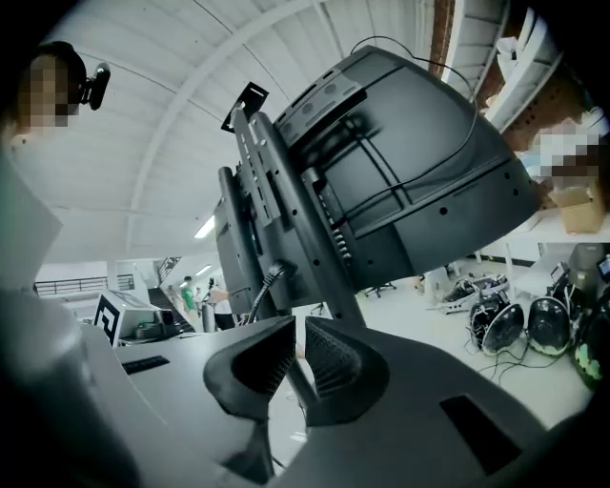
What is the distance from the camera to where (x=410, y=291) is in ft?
7.063

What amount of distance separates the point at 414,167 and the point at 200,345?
0.360 meters

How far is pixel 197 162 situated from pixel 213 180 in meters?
0.442

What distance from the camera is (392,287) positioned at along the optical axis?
9.091 ft

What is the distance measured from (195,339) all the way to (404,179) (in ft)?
1.131

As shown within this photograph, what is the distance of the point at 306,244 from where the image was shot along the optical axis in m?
0.232

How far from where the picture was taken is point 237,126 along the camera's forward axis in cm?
41.5

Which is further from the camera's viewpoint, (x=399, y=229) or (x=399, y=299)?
(x=399, y=299)

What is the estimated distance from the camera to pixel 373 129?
0.253m

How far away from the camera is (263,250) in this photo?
440 mm

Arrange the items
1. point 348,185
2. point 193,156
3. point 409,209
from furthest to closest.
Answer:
point 193,156
point 348,185
point 409,209

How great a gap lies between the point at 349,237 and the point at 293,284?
18.6cm

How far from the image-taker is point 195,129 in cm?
111.0

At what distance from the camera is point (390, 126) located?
22.9cm

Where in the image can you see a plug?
(271,279)

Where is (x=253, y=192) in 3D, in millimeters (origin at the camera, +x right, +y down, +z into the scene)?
(-138, -143, 375)

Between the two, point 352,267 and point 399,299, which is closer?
point 352,267

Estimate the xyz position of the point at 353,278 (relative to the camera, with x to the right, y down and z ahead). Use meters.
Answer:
(0.106, 0.075, 0.292)
